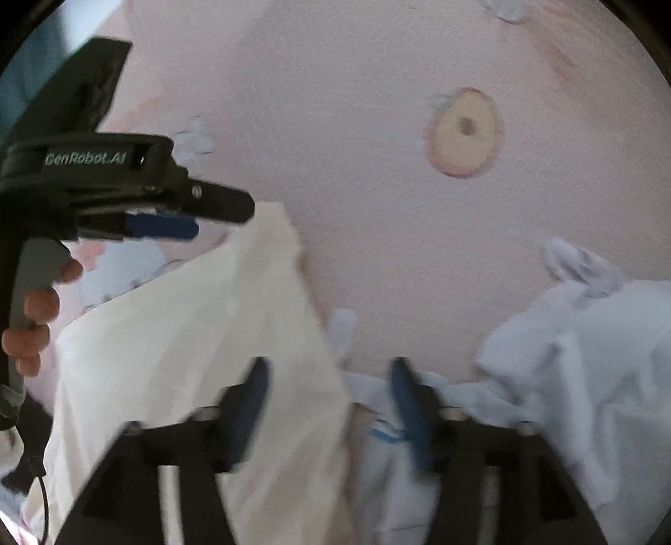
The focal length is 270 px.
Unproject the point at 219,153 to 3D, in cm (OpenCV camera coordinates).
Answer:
(-11.2, -11.7, 22.3)

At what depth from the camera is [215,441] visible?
2.45 inches

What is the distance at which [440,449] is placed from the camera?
6.0cm

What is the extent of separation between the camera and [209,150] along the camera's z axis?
22.4cm

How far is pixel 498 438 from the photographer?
0.058m

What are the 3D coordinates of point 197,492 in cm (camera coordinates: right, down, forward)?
(-3.3, 5.2, 4.0)

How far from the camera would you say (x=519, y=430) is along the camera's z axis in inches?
2.31

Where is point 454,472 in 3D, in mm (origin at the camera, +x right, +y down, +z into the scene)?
(30, 49, 47)

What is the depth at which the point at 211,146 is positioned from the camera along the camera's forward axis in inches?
8.78

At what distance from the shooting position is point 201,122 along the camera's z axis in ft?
0.726

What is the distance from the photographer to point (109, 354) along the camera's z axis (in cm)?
18.5

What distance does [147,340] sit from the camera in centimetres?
18.2
